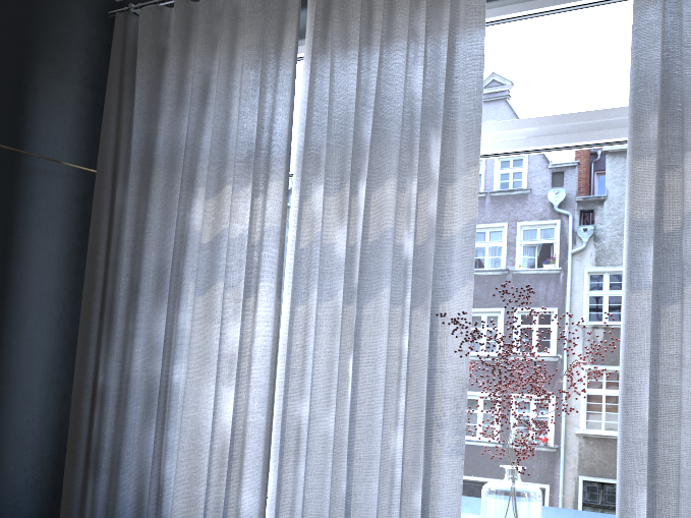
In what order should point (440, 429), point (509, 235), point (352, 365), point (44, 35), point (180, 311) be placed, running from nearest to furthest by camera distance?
point (440, 429)
point (352, 365)
point (509, 235)
point (180, 311)
point (44, 35)

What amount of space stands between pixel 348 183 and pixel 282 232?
0.28m

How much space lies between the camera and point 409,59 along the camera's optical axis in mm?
2829

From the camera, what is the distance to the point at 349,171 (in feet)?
9.64

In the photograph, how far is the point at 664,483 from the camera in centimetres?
222

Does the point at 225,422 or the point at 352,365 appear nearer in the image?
the point at 352,365

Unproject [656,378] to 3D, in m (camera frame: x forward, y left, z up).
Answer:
(2.28, -0.78, -0.30)

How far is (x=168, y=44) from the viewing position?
3.53m

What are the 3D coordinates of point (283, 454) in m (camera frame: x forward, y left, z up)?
(2.81, 0.20, -0.61)

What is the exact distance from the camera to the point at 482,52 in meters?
2.77

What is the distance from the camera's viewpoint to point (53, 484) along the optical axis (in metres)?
3.54

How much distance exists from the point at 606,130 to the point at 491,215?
1.50 ft

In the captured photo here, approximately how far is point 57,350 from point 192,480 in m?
0.92

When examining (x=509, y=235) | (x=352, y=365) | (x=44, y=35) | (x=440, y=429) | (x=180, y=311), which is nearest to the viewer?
(x=440, y=429)

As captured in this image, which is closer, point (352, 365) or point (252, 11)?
point (352, 365)

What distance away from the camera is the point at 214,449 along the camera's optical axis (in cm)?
302

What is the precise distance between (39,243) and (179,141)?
2.34 ft

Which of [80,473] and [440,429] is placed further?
[80,473]

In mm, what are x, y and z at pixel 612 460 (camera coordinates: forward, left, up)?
(2719, -799, -605)

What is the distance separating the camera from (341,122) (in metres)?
2.95

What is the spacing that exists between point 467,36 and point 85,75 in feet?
5.79

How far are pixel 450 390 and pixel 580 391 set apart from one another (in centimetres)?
48

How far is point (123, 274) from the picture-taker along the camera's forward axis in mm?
3371
